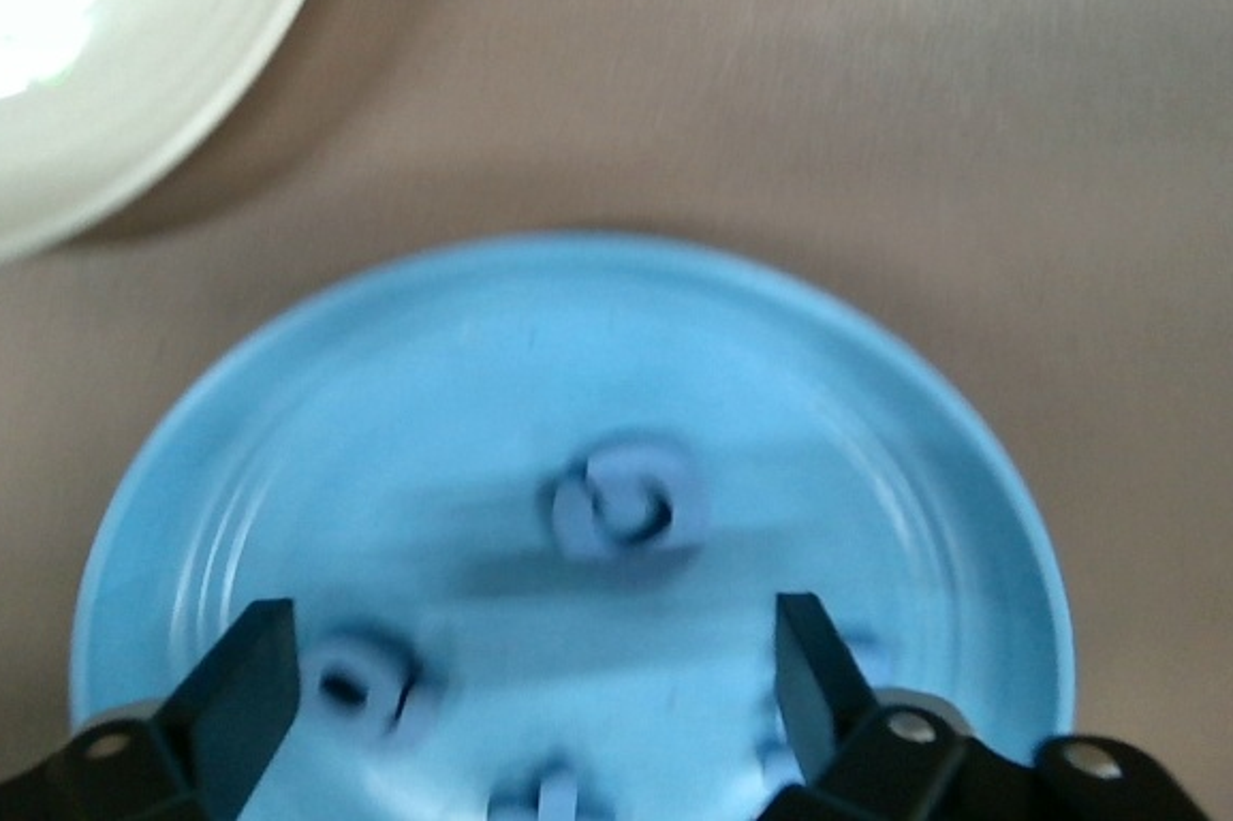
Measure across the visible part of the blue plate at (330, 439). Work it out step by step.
Real size ≈ 18.0 cm
Edges: (101, 527), (1043, 527)
Apparent size = 1043 - 101 = 942 px
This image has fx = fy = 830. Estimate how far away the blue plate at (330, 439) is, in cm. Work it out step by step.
Distance from the camera = focal length · real size / apparent size = 830 · 18.0 / 942 = 15.9 cm
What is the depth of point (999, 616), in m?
0.169
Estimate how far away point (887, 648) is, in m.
0.182
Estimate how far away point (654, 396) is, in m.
0.173
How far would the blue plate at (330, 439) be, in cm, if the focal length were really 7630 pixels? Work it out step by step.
Distance from the camera = focal length · real size / apparent size = 7630 · 18.0 / 942 = 145.8 cm
